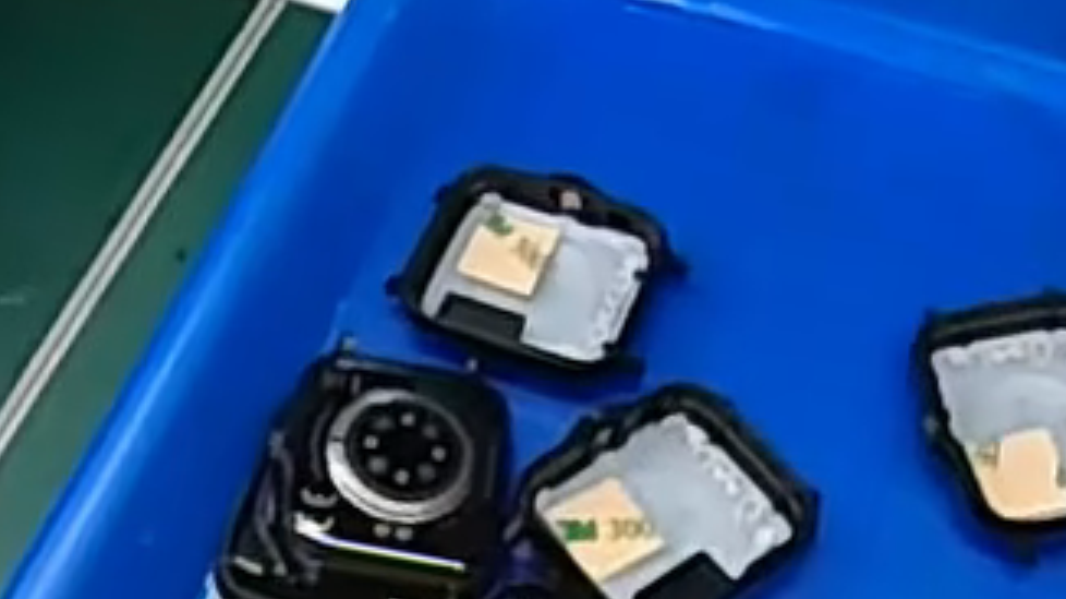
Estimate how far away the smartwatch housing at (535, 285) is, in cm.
33.9
